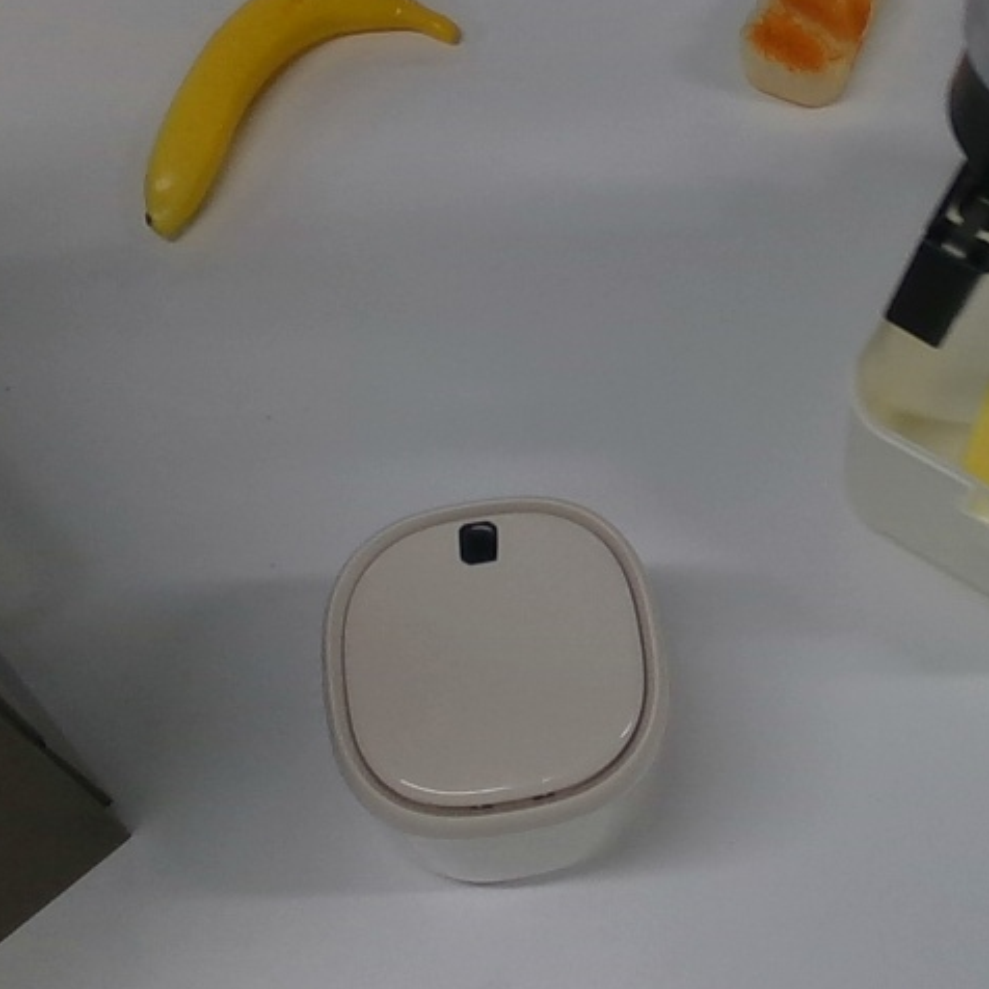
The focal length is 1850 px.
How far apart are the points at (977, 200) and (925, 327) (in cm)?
5.9
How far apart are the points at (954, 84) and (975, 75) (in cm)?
2.2
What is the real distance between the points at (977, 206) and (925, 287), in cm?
3.8
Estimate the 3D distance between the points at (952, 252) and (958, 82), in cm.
6.4
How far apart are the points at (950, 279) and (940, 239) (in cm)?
1.8
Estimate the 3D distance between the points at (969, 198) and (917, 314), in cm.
5.5
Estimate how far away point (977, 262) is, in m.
0.708
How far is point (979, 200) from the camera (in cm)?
72.3
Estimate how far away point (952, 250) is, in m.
0.710
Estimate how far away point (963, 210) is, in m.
0.728
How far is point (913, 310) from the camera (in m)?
0.751
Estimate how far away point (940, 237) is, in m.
0.710
